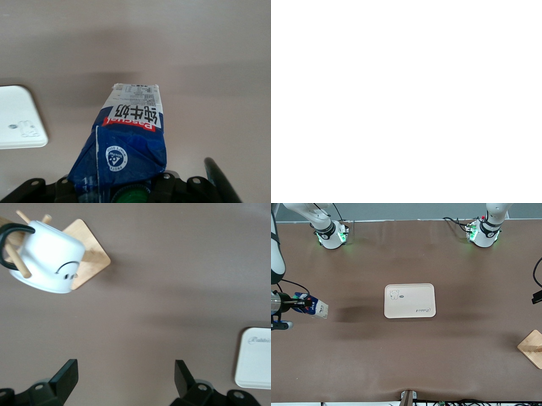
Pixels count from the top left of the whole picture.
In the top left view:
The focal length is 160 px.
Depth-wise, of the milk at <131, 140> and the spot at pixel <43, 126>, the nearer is the milk at <131, 140>.
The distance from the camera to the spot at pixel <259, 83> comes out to 17.1 in.
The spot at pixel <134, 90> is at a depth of 10.4 in.
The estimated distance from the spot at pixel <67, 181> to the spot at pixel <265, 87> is 20.6 in.
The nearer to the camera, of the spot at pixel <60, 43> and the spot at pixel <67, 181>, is the spot at pixel <67, 181>.
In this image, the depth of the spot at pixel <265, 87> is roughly 17.3 in.
